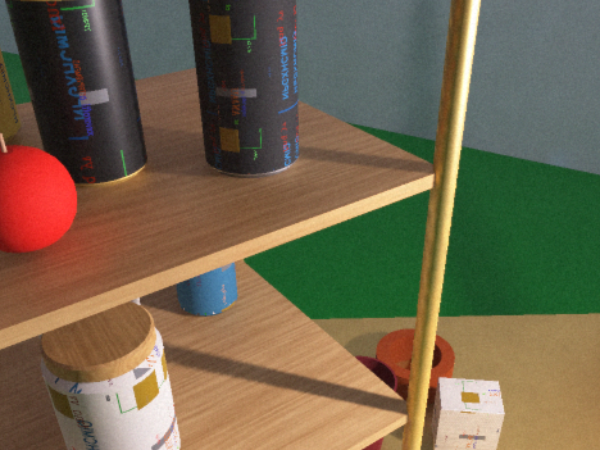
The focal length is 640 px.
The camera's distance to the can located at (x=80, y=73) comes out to 390 millimetres.
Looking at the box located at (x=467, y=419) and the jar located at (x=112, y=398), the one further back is the box.
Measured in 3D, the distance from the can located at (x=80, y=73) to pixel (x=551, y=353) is 839 millimetres.
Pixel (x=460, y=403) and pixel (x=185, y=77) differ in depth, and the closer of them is pixel (x=185, y=77).
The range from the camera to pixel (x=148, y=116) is 545 millimetres.
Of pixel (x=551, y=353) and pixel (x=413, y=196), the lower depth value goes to pixel (x=551, y=353).
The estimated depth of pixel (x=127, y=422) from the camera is 450 millimetres.
